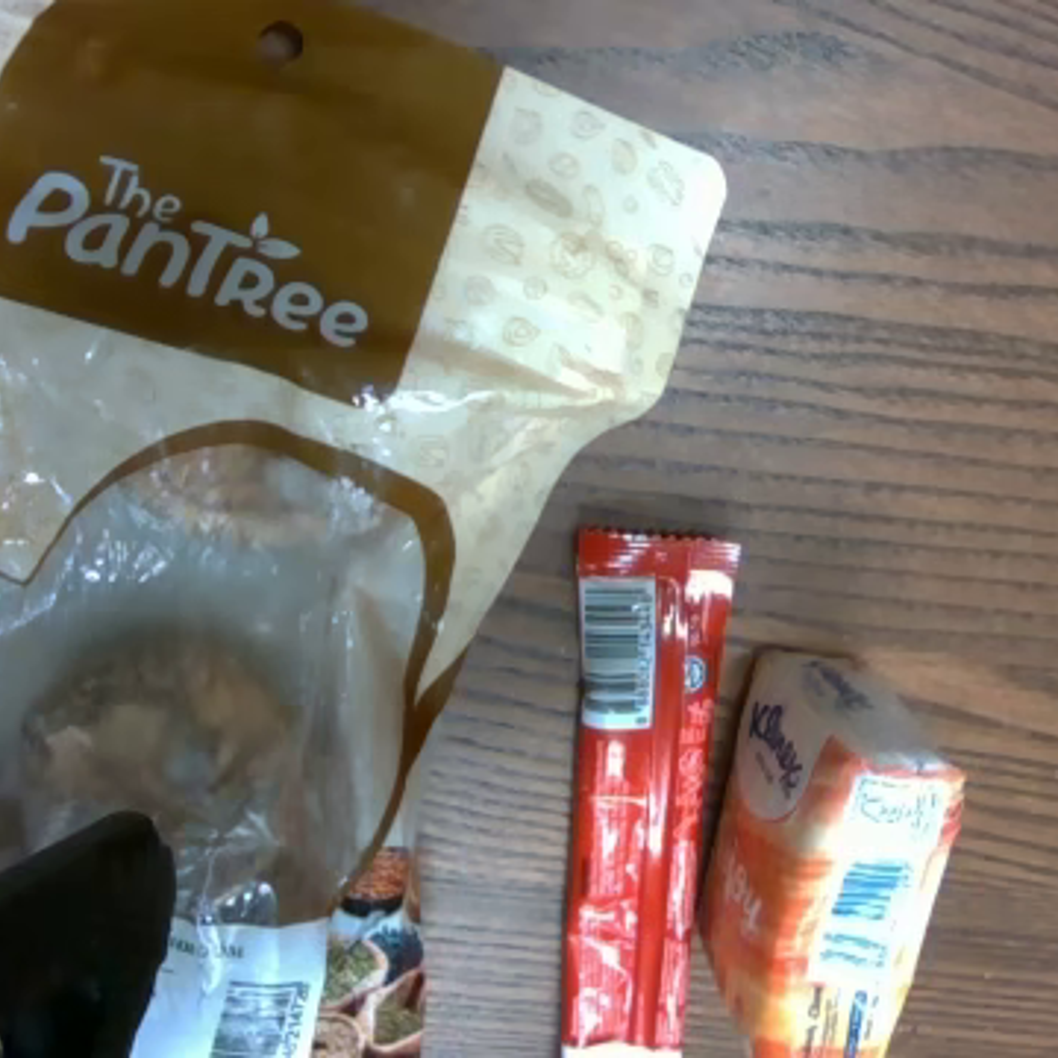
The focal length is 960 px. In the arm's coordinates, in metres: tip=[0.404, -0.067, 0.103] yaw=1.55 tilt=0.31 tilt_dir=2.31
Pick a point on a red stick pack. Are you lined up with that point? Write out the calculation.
Red stick pack: pixel (650, 577)
Spot straight below the gripper: (532, 568)
Offset right in the picture: about 0.024 m
Offset up in the picture: about -0.001 m
Picture right, in the arm's axes = (cos(yaw), sin(yaw)) = (cos(1.55), sin(1.55)) = (0.021, 1.000)
Picture up, in the arm's axes = (-sin(yaw), cos(yaw)) = (-1.000, 0.021)
Move = offset right * picture right + offset up * picture up = 0.024 * (0.021, 1.000) + (-0.001) * (-1.000, 0.021) = (0.002, 0.024) m
Goal = tip + move = (0.404, -0.067) + (0.002, 0.024) = (0.406, -0.043) m
Length of the move = sqrt(0.002^2 + 0.024^2) = 0.024 m
Lined up (within 0.02 m)? 0.024 >= 0.02, so no
